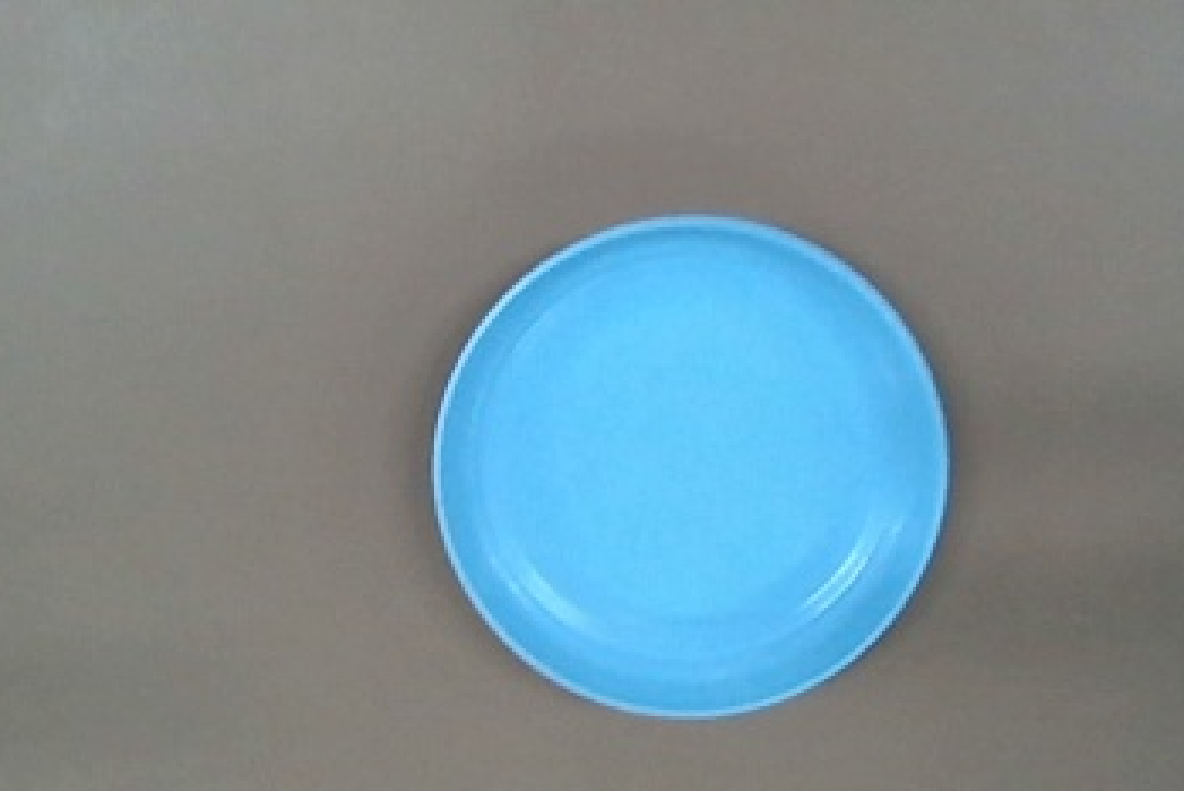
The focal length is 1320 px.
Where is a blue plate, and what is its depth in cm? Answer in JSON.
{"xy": [693, 429], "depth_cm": 52.4}
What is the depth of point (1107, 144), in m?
0.507
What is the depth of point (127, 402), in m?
0.534
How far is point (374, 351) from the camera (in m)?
0.528
